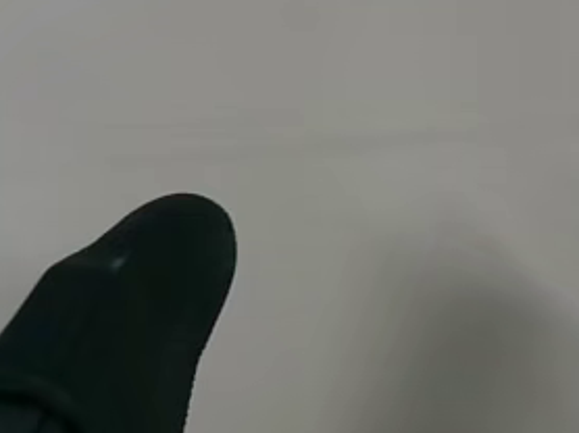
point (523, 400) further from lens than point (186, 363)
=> yes
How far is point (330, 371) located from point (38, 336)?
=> ~6.0cm
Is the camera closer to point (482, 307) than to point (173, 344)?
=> no
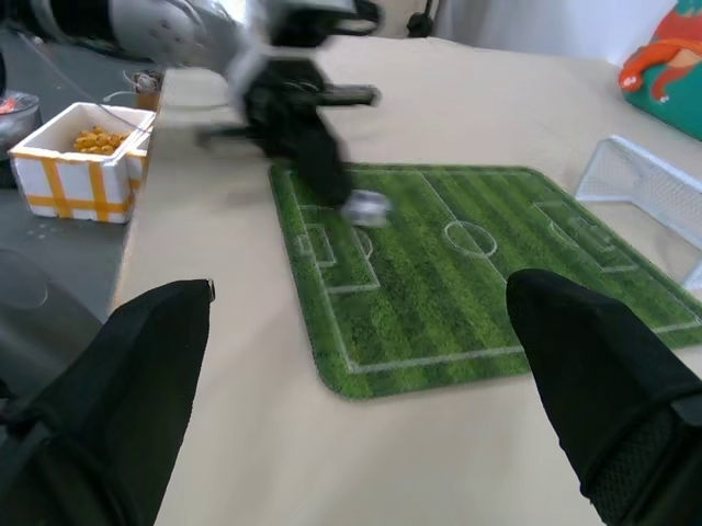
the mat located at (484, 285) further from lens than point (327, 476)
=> yes
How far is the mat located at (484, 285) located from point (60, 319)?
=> ~34.8cm
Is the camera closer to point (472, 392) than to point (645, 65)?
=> yes
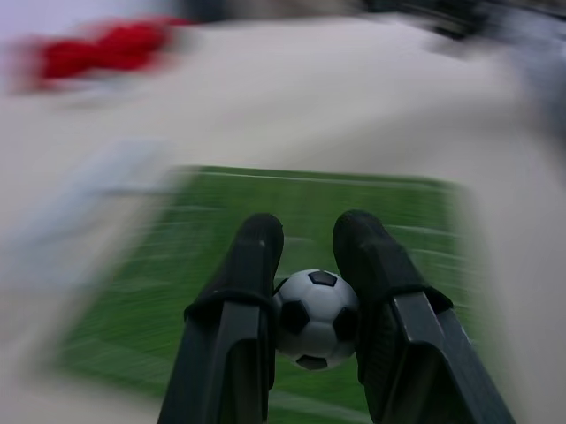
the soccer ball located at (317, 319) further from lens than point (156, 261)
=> no
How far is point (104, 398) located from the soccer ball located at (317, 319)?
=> ~15.1cm
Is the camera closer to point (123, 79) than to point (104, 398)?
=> no
